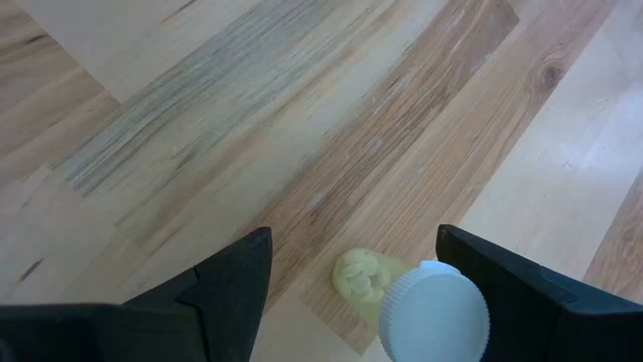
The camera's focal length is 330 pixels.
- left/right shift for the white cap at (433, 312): Right by 1.2 centimetres.
